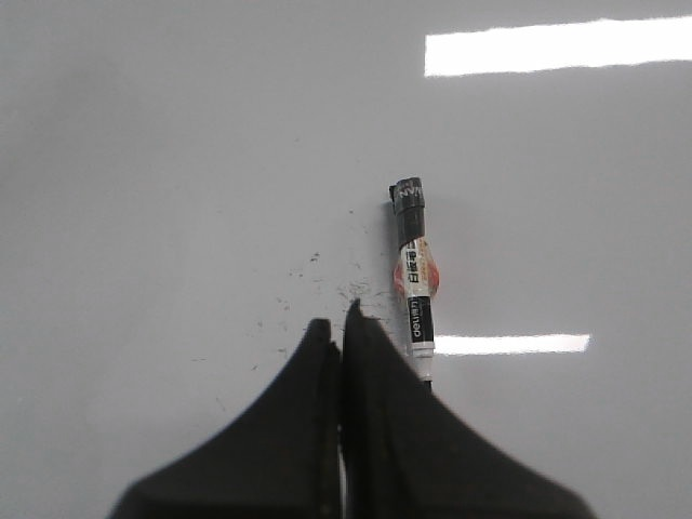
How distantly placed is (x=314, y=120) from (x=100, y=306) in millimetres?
200

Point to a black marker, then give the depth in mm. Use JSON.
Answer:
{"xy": [414, 282], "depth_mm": 336}

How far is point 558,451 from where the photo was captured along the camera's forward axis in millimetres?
328

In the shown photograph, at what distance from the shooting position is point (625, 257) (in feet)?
1.172

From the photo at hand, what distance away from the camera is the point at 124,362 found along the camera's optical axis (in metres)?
0.358

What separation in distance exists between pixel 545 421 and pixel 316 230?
19.2 cm

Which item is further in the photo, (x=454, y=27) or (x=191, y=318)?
(x=454, y=27)

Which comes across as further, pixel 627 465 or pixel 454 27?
pixel 454 27

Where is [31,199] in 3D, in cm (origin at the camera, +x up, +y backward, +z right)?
(2.8, -39.6, -23.1)

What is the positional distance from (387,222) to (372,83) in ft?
0.356

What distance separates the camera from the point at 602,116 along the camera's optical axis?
38.2 centimetres

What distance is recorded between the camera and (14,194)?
39.8cm

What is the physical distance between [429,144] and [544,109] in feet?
0.282

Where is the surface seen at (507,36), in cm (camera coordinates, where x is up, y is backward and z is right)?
(15.1, -40.2, 12.1)

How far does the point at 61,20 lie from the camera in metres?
0.437

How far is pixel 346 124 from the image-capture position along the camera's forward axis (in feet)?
1.292

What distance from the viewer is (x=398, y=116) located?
1.288 ft

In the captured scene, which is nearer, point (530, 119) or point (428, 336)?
point (428, 336)
